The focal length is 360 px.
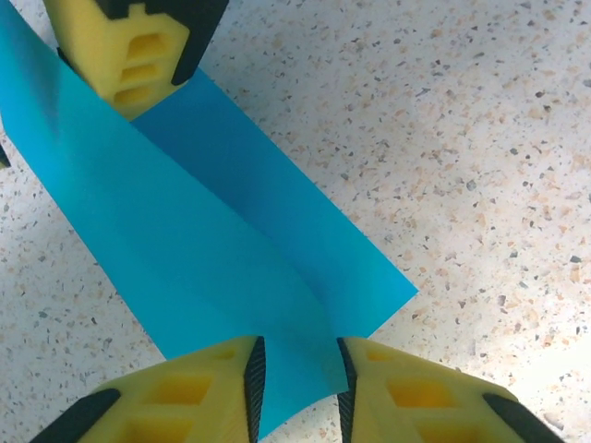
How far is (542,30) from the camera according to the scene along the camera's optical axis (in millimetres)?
123

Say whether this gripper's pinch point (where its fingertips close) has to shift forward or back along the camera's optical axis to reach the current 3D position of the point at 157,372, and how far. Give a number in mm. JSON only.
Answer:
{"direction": "back", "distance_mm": 25}

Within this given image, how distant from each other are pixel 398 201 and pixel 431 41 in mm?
61

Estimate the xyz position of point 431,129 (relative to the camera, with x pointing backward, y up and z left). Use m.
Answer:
(-0.130, 0.033, -0.050)

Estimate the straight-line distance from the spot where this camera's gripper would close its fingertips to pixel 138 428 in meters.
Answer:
0.04

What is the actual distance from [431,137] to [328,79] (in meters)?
0.05

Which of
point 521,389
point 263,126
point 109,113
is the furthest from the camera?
point 263,126

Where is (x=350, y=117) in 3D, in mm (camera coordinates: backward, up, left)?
(-138, 40, -21)

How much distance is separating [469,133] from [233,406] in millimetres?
116

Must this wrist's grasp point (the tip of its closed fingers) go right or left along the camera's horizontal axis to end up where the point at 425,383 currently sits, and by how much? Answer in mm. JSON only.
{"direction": "right", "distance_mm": 23}

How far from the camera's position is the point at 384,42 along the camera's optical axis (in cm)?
13.7

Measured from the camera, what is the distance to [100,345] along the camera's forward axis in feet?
0.52

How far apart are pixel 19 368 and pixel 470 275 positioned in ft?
0.67

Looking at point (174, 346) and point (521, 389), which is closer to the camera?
point (521, 389)

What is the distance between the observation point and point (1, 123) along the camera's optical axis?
0.18 metres

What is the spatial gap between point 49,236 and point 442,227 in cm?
17.6

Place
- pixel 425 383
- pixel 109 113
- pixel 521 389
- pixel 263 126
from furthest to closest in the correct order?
pixel 263 126 → pixel 521 389 → pixel 109 113 → pixel 425 383

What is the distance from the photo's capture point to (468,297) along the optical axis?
4.86 inches

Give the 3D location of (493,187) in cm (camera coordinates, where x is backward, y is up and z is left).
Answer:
(-12.4, 1.2, -6.9)

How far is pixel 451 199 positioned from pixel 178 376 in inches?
4.10

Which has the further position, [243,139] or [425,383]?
[243,139]

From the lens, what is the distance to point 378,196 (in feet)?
0.44

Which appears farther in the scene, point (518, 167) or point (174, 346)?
point (174, 346)

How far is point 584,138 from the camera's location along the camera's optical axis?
11.8 centimetres

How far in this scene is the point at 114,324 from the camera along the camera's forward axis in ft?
0.52

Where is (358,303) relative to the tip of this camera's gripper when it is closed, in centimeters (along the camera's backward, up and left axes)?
(-3.9, 0.4, -2.2)

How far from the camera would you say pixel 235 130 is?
15.0 cm
